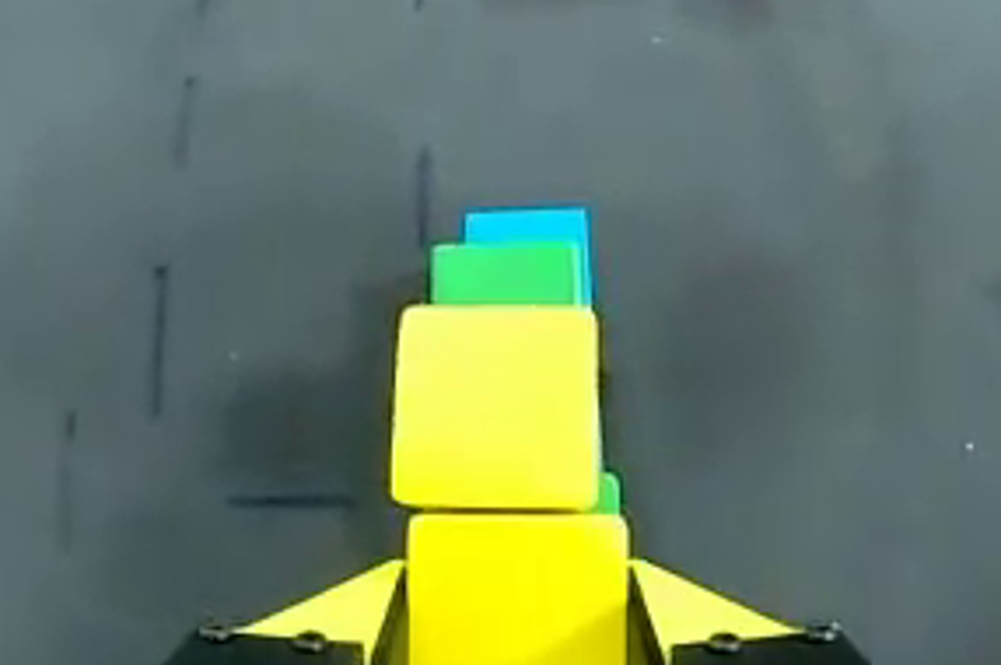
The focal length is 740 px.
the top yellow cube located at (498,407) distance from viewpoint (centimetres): 10.6
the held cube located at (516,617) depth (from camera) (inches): 3.9
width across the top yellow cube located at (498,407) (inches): 1.2
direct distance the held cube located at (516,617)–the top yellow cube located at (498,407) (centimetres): 3.1
